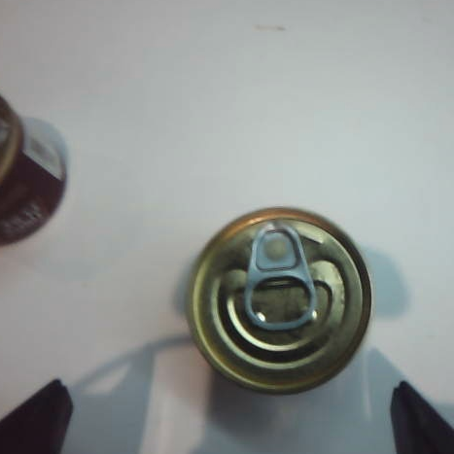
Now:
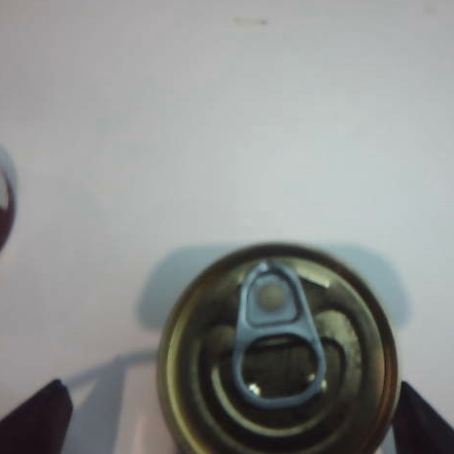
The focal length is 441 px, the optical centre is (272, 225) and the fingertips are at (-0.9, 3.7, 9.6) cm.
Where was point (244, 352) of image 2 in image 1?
[253, 289]
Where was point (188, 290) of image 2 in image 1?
[211, 240]
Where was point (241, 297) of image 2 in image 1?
[252, 248]
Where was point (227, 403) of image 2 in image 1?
[238, 326]
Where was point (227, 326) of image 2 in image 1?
[241, 270]
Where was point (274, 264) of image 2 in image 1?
[280, 225]
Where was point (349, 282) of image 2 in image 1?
[339, 240]
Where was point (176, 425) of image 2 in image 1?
[199, 339]
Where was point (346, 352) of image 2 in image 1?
[333, 291]
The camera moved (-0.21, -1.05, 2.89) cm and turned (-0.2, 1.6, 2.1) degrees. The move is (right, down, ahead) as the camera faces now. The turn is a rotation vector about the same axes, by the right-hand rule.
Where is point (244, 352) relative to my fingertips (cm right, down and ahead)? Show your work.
Match in image 1: (253, 289)
Lens distortion: small
Corrected for the turn = (253, 289) rotated by (0.2, -1.6, -2.1) degrees = (243, 288)
Parallax in y = 288 - 352 = -64 px
Pixels from centre = 288 - 225 = 63 px
Depth = (focal length · move down - pixels from centre · move ahead) / parallax = (441 · (-1.05) - 63 · 2.89) / (-64) = (-463.05 - 182.07) / (-64) = -645.12 / (-64) = 10.1 cm
Right of the camera = (x - centre x) · depth / focal length = (244 - 272) · 10.1 / 441 = -0.6 cm
Down from the camera = (y - centre y) · depth / focal length = (352 - 225) · 10.1 / 441 = 2.9 cm
From the fingertips = (right, down, depth) - fingertips = (-0.6, 2.9, 10.1) - (-0.9, 3.7, 9.6) = (0.3, -0.8, 0.5) cm
Would the fingertips close on that exact spot? maybe
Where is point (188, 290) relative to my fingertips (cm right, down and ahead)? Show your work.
Match in image 1: (211, 240)
Lens distortion: small
Corrected for the turn = (211, 240) rotated by (0.2, -1.6, -2.1) degrees = (199, 241)
Parallax in y = 241 - 290 = -49 px
Pixels from centre = 241 - 225 = 16 px
Depth = (focal length · move down - pixels from centre · move ahead) / parallax = (441 · (-1.05) - 16 · 2.89) / (-49) = (-463.05 - 46.24) / (-49) = -509.29 / (-49) = 10.4 cm
Right of the camera = (x - centre x) · depth / focal length = (188 - 272) · 10.4 / 441 = -2.0 cm
Down from the camera = (y - centre y) · depth / focal length = (290 - 225) · 10.4 / 441 = 1.5 cm
From the fingertips = (right, down, depth) - fingertips = (-2.0, 1.5, 10.4) - (-0.9, 3.7, 9.6) = (-1.1, -2.2, 0.8) cm
Would the fingertips close on that exact spot? no
